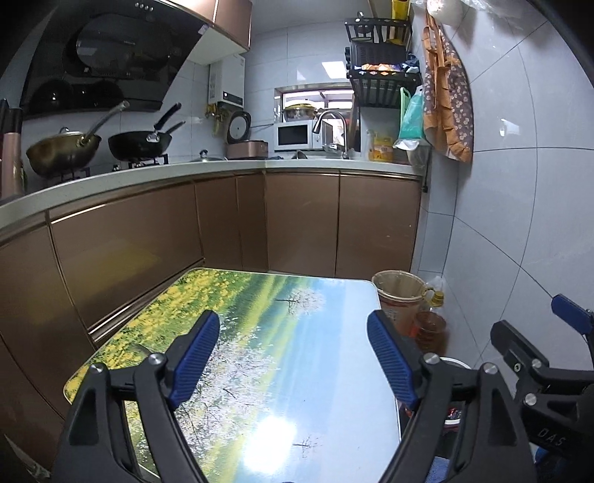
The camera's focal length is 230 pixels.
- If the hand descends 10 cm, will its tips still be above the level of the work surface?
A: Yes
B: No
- A: Yes
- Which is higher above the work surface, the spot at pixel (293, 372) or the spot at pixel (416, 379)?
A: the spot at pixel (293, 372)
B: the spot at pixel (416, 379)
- B: the spot at pixel (416, 379)
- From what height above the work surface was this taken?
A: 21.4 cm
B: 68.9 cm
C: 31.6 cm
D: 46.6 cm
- C: 31.6 cm
